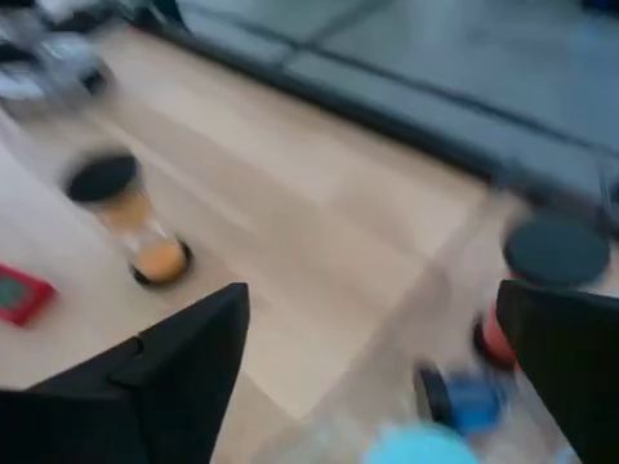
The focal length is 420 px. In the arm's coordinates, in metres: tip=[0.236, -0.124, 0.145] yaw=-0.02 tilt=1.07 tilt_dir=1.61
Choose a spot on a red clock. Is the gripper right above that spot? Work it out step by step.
Red clock: pixel (0, 290)
Spot straight below the gripper: (386, 454)
Error right in the image ~ -0.281 m
Error up in the image ~ 0.110 m
Image right, in the arm's axes = (cos(yaw), sin(yaw)) = (cos(-0.02), sin(-0.02)) = (1.000, -0.020)
Image up, in the arm's axes = (-sin(yaw), cos(yaw)) = (0.020, 1.000)
Move = error right * image right + error up * image up = -0.281 * (1.000, -0.020) + 0.110 * (0.020, 1.000) = (-0.279, 0.116) m
Goal = tip + move = (0.236, -0.124) + (-0.279, 0.116) = (-0.043, -0.008) m
Distance to move = sqrt((-0.279)**2 + 0.116**2) = 0.302 m
Lined up (within 0.02 m)? 0.302 >= 0.02, so no
